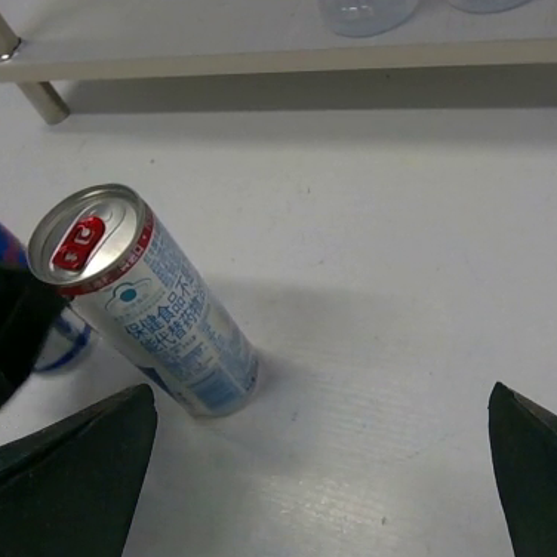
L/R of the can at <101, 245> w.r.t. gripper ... left
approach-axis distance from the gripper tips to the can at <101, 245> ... 8.8 cm
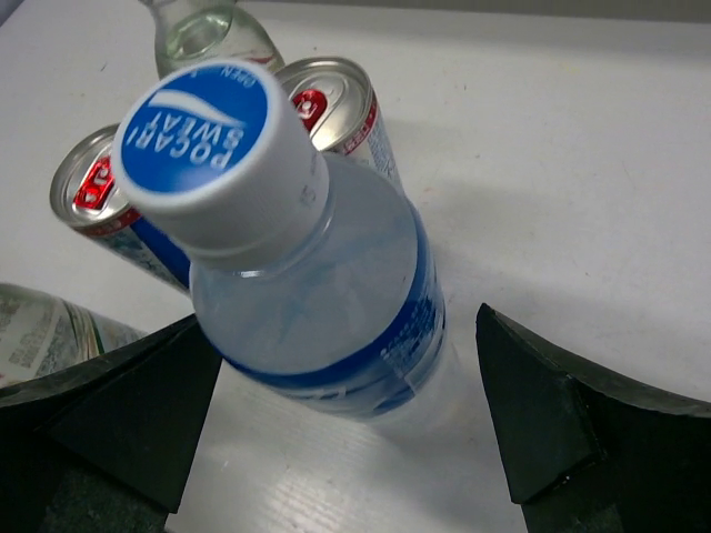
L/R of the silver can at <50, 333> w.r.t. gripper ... left
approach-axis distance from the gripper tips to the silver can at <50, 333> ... 1.4 cm
